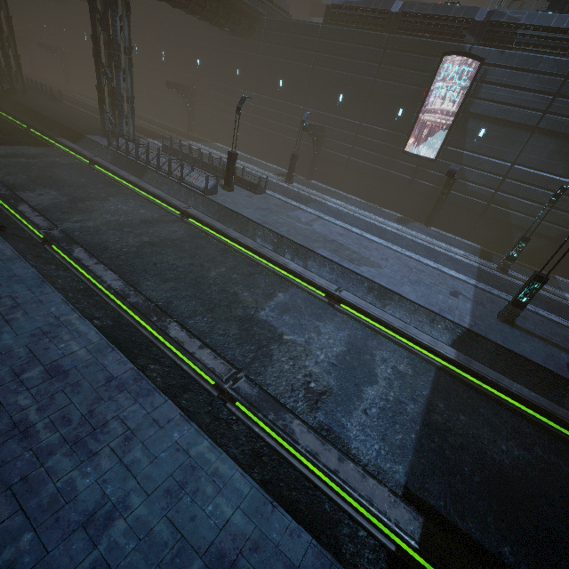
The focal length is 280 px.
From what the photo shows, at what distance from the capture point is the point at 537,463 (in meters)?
8.33

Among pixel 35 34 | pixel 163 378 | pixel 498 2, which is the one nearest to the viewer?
pixel 163 378

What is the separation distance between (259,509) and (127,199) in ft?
58.1

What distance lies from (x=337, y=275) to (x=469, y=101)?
17579 millimetres

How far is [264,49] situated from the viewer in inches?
1071

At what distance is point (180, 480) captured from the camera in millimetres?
5035

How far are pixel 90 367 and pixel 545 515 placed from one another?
11.6 metres

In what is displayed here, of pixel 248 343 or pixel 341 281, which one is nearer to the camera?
pixel 248 343

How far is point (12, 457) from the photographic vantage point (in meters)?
4.76

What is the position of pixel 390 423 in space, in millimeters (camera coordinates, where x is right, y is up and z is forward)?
(3104, -4065, 8312)

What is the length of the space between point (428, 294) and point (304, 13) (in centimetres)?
4312

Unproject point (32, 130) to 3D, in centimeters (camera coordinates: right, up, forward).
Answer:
(-2119, 1297, 2392)

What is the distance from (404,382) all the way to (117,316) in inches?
389

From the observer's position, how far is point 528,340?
39.2 ft

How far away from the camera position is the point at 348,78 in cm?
2406

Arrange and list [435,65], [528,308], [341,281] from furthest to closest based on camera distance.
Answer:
[435,65], [528,308], [341,281]

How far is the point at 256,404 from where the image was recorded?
700 centimetres

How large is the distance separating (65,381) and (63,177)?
17295 mm

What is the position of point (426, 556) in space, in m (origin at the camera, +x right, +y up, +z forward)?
(2.62, -5.02, 5.25)

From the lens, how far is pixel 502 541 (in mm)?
6398

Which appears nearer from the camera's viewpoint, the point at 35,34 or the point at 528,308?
the point at 528,308

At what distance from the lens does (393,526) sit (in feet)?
18.1

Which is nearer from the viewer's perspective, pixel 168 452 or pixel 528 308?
pixel 168 452
